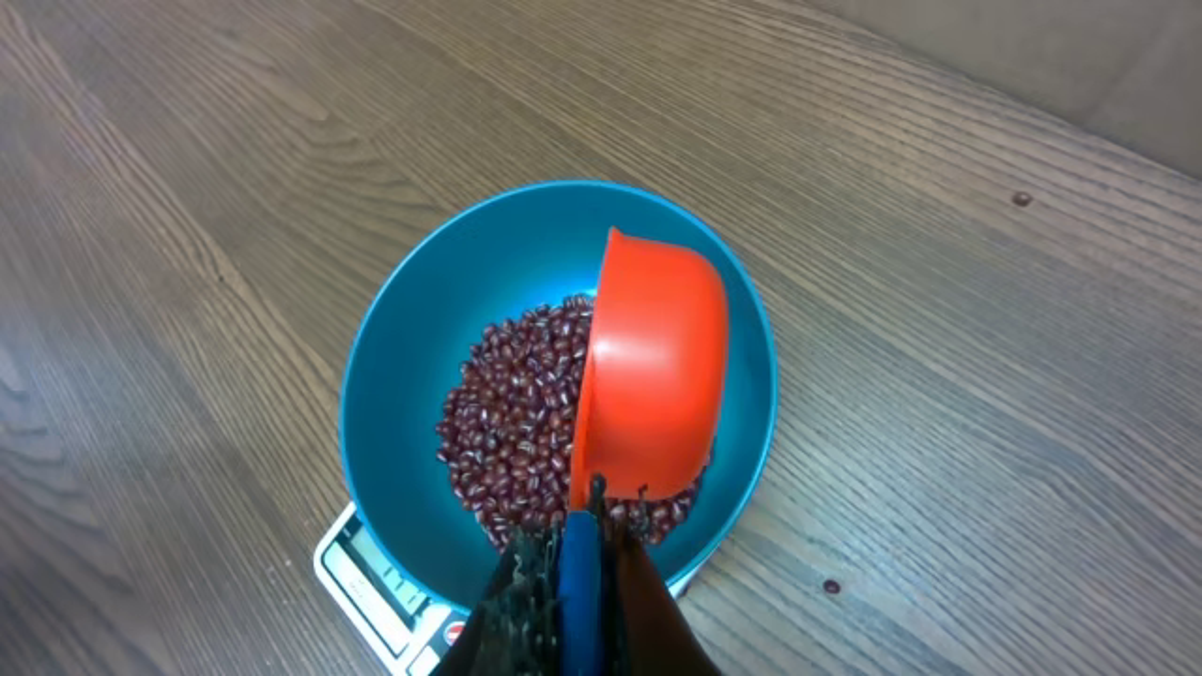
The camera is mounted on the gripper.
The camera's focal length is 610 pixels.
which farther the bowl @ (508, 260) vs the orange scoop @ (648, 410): bowl
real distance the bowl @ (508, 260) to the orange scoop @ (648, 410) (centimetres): 17.4
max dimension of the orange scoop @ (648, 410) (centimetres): 5.6
